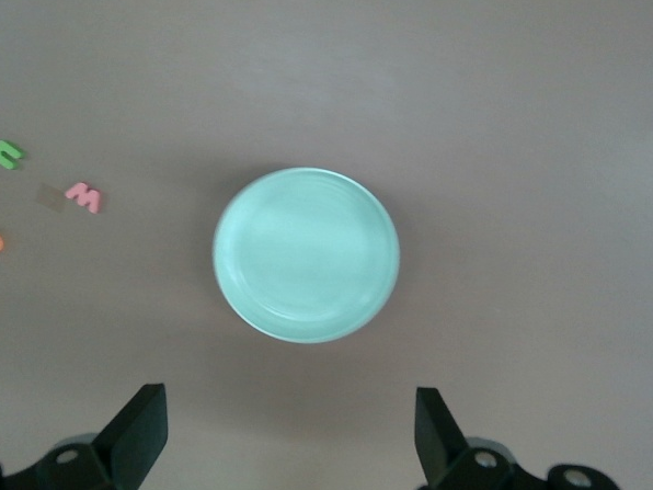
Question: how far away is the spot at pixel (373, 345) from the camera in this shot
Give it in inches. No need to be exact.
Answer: approximately 20in

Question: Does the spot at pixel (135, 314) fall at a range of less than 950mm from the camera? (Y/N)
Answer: Y

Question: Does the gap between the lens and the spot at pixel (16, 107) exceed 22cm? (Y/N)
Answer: Y

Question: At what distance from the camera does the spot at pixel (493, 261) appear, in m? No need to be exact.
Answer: approximately 0.50m

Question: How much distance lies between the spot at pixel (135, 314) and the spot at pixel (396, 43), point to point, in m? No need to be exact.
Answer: approximately 0.42m

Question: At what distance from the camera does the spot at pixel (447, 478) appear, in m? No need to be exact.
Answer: approximately 0.10m

